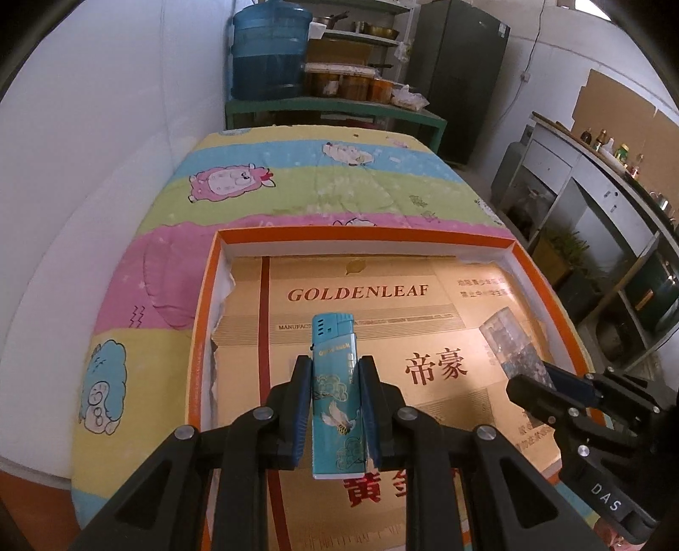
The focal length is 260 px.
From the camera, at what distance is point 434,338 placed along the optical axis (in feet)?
0.589

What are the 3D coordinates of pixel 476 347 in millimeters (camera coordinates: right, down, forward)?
(107, 54, 177)

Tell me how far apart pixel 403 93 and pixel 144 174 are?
0.927 meters

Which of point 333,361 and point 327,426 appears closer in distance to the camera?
point 327,426

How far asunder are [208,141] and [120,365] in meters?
0.465

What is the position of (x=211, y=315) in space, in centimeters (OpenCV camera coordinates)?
(-8.4, 2.5, 15.5)

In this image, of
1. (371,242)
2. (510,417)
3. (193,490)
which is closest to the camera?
(193,490)

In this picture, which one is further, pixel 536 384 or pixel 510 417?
pixel 510 417

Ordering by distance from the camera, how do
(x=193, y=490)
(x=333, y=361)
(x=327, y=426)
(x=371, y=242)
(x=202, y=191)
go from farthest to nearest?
(x=202, y=191) > (x=371, y=242) > (x=333, y=361) > (x=327, y=426) > (x=193, y=490)

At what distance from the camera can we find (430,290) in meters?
0.213

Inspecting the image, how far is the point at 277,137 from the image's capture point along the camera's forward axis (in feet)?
1.448

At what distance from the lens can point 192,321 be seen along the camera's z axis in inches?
6.54

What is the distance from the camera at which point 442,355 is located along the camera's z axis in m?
0.170

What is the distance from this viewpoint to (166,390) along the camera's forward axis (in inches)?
5.04

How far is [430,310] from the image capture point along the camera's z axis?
0.648 ft

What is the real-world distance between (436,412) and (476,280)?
0.143 m

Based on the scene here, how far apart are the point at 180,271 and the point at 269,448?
184 millimetres

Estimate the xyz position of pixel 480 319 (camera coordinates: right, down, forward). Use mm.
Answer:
(122, 35, 199)

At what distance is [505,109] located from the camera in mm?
1478

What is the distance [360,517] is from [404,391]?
8.4cm

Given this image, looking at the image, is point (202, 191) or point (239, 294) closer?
point (239, 294)

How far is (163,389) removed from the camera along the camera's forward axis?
12.8 centimetres

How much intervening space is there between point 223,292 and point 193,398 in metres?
0.092
